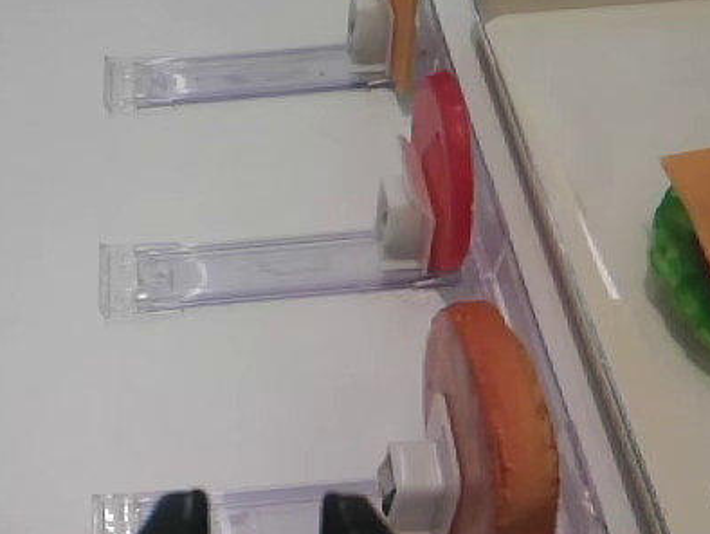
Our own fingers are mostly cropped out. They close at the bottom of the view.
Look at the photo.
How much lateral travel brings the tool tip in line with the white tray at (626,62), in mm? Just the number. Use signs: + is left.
-192

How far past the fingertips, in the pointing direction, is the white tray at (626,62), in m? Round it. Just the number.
0.37

